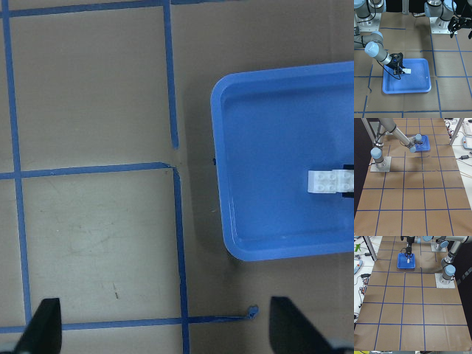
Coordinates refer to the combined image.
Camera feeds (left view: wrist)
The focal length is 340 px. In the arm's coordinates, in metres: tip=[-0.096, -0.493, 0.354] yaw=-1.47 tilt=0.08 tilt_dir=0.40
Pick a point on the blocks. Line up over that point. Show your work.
Blocks: pixel (334, 180)
Going straight down, the gripper lands at: (154, 209)
Offset right in the picture ~ 0.258 m
Offset up in the picture ~ 0.042 m
Picture right, in the arm's axes = (cos(yaw), sin(yaw)) = (cos(-1.47), sin(-1.47)) = (0.101, -0.995)
Picture up, in the arm's axes = (-sin(yaw), cos(yaw)) = (0.995, 0.101)
Move = offset right * picture right + offset up * picture up = 0.258 * (0.101, -0.995) + 0.042 * (0.995, 0.101) = (0.068, -0.252) m
Target = tip + move = (-0.096, -0.493) + (0.068, -0.252) = (-0.028, -0.745) m
Length of the move = sqrt(0.068**2 + (-0.252)**2) = 0.261 m
Lined up already (within 0.02 m)? 0.261 >= 0.02, so no
